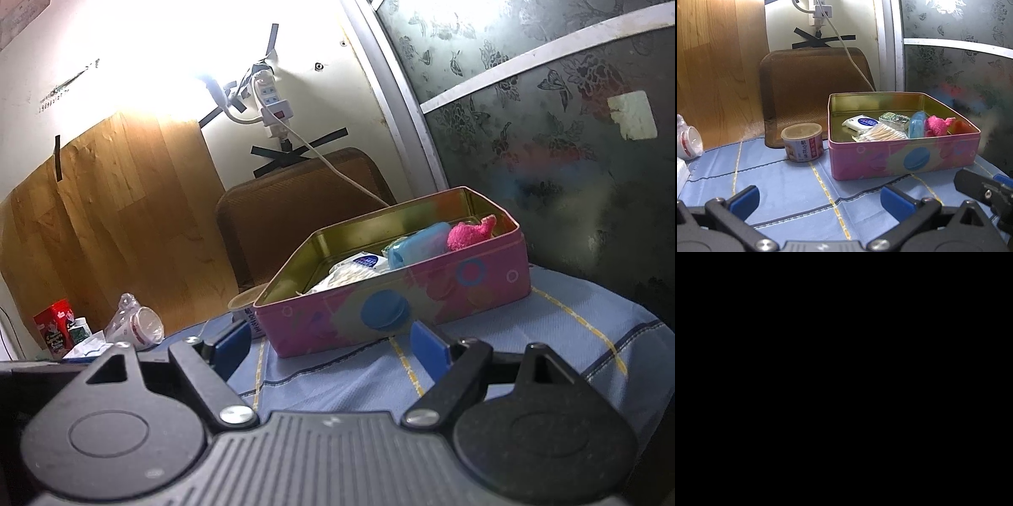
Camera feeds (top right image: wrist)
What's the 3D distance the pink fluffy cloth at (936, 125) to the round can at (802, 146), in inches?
11.3 inches
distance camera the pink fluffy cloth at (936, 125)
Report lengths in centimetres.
36.8 centimetres
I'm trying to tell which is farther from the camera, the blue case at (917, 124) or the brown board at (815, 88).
the brown board
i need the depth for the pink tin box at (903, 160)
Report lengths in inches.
11.4 inches
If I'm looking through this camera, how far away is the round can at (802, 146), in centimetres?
36.1 centimetres
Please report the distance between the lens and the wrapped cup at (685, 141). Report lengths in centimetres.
41.5 centimetres
